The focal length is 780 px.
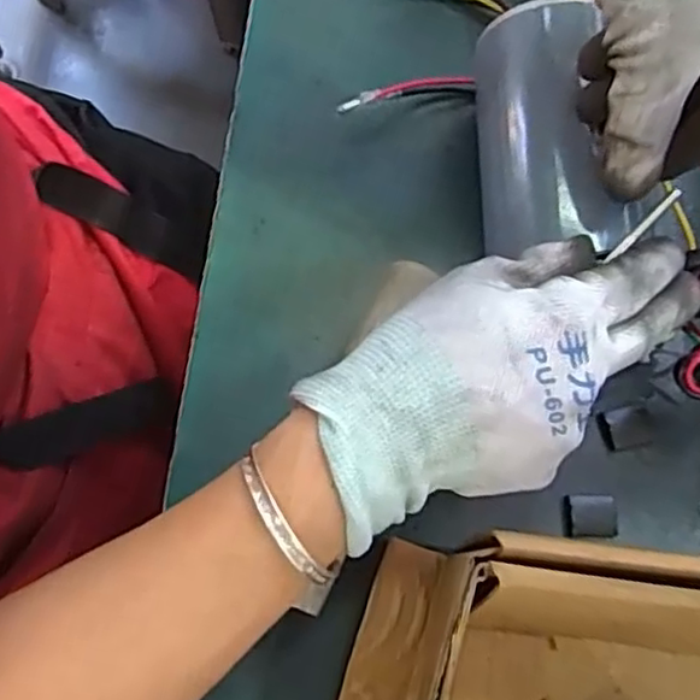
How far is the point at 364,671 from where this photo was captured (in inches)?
13.24

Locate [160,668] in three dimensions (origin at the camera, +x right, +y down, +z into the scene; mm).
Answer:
(-61, 103, 254)

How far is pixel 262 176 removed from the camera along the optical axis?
15.80 inches

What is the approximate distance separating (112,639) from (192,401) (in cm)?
13.8

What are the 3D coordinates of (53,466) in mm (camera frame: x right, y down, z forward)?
(-145, 57, 384)

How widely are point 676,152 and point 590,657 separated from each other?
0.218 metres

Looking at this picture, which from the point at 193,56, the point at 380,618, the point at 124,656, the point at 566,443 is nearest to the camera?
the point at 124,656

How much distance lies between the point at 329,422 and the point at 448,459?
4.6 cm

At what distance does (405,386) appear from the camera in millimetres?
263

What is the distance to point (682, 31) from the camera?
252mm

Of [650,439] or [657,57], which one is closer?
[657,57]

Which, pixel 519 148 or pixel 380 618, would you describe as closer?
pixel 380 618

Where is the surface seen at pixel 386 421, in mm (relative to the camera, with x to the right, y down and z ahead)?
(12, 24, 263)

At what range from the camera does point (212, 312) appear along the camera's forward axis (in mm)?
381

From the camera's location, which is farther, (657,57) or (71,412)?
(71,412)

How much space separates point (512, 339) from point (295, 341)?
0.142 meters

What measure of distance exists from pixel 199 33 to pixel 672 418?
3.553 feet

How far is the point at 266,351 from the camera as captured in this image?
37.8cm

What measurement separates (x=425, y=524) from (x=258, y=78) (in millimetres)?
242

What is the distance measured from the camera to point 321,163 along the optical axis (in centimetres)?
40.8

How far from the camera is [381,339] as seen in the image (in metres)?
0.273

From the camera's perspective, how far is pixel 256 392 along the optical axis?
14.69 inches

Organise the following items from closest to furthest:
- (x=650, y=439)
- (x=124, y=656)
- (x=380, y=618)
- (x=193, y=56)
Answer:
(x=124, y=656)
(x=380, y=618)
(x=650, y=439)
(x=193, y=56)
